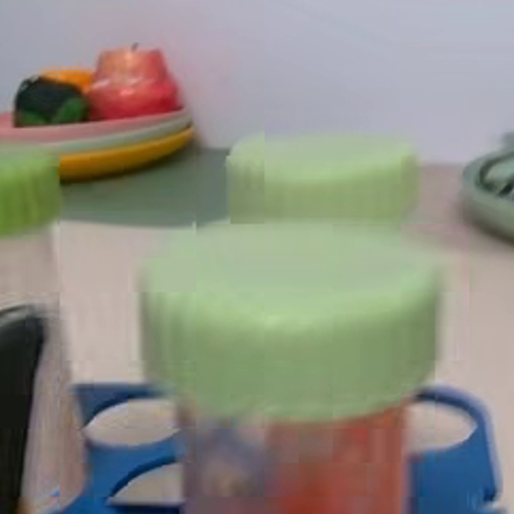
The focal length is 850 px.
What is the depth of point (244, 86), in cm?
68.6
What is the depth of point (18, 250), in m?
0.16
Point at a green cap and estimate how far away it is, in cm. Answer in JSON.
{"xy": [271, 320], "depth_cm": 8.6}
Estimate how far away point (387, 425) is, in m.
0.10
